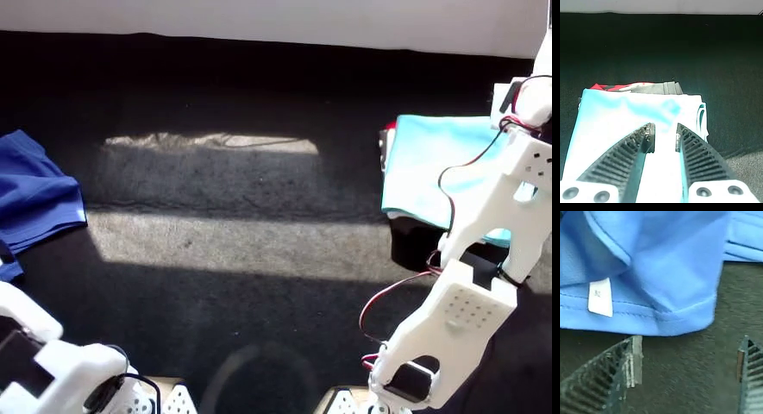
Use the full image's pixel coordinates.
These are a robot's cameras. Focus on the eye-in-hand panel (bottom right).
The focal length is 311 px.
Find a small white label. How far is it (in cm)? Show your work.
Pixel: (600, 299)
Endpoints: (600, 280), (600, 314)
Apparent size = 314 - 280 = 34 px
True size ~ 1.6 cm
Depth = focal length * true size / apparent size = 311 * 1.6 / 34 = 14.6 cm
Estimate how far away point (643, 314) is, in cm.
15.2
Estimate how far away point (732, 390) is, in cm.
17.2
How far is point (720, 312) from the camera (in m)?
0.164
